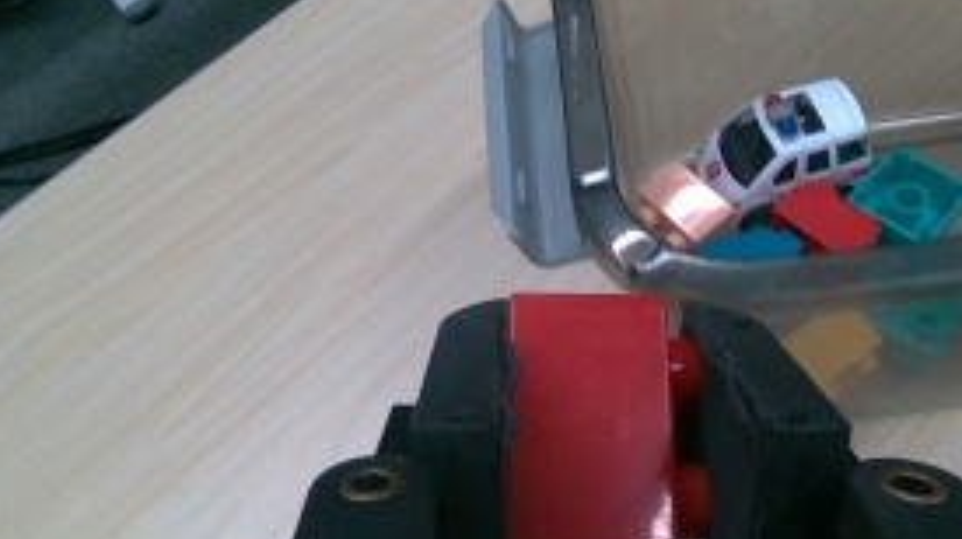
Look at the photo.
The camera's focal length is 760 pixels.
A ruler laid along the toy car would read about 0.061 m.
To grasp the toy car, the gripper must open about 0.035 m.
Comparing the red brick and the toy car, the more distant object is the toy car.
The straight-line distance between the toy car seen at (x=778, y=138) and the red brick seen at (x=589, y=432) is 0.213 m.
